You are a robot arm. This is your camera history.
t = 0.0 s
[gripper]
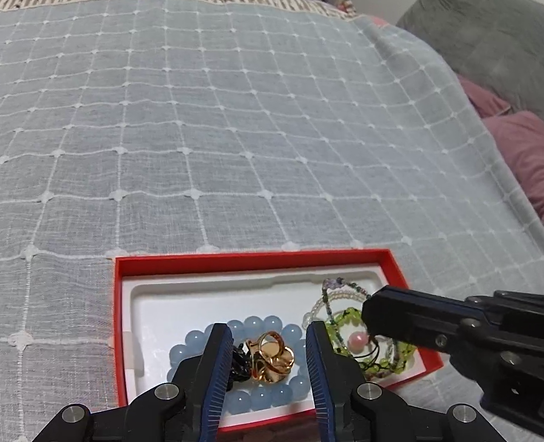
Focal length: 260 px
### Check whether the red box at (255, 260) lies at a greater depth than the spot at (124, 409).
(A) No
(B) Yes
(B) Yes

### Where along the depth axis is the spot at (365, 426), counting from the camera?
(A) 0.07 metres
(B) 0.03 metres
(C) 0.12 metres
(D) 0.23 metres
(A) 0.07 metres

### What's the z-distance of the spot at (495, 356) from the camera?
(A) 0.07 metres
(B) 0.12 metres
(A) 0.07 metres

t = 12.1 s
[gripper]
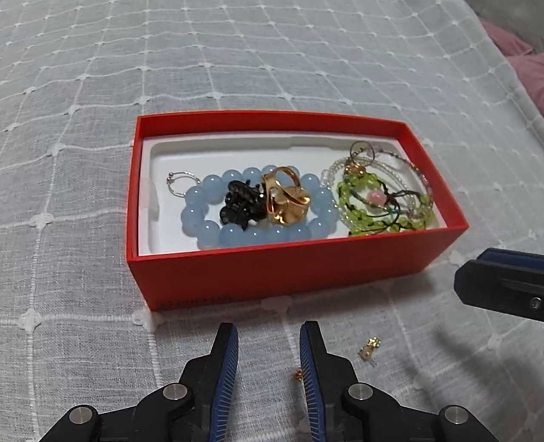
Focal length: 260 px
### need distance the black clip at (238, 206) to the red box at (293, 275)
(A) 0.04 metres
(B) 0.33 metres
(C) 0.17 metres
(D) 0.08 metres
(A) 0.04 metres

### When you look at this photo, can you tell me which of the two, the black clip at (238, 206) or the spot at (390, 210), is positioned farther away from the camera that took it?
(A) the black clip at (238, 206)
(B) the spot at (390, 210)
(B) the spot at (390, 210)

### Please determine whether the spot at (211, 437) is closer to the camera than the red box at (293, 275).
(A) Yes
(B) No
(A) Yes

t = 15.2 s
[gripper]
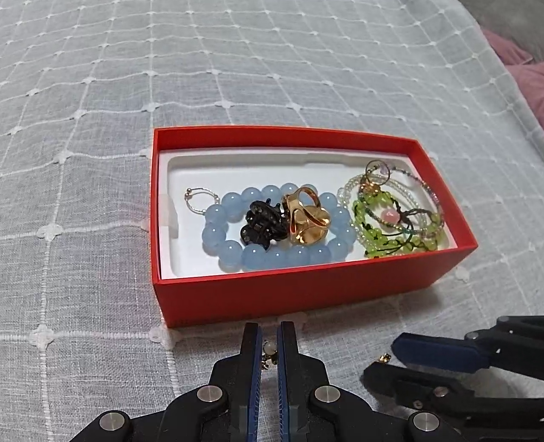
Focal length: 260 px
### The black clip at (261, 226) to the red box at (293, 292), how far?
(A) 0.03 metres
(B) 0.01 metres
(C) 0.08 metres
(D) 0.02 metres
(A) 0.03 metres

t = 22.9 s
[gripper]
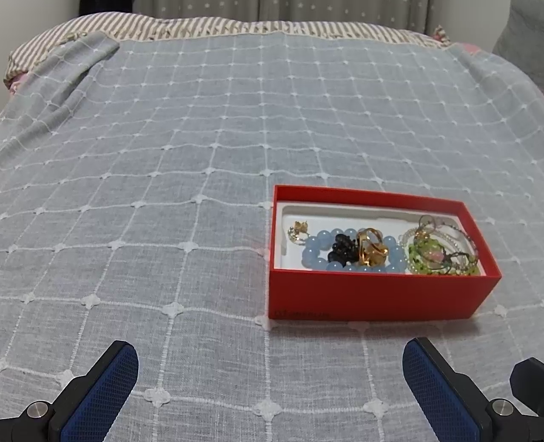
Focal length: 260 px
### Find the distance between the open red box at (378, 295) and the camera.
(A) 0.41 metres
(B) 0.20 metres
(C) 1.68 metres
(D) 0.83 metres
(B) 0.20 metres

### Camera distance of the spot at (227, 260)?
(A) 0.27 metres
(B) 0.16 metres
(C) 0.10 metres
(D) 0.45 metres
(A) 0.27 metres

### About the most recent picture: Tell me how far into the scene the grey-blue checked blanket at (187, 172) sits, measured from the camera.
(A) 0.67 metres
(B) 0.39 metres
(B) 0.39 metres

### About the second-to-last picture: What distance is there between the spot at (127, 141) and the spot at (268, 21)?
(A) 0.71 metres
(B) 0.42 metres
(B) 0.42 metres

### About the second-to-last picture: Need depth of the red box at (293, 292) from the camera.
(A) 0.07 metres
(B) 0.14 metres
(B) 0.14 metres

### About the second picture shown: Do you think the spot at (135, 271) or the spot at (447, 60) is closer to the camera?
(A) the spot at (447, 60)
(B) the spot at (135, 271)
(B) the spot at (135, 271)

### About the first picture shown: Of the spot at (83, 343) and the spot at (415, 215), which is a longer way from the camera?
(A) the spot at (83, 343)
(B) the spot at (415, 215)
(B) the spot at (415, 215)

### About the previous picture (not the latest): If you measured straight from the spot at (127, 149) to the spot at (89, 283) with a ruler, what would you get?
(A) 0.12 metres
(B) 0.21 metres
(A) 0.12 metres

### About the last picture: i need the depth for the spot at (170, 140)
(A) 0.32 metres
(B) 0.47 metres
(B) 0.47 metres

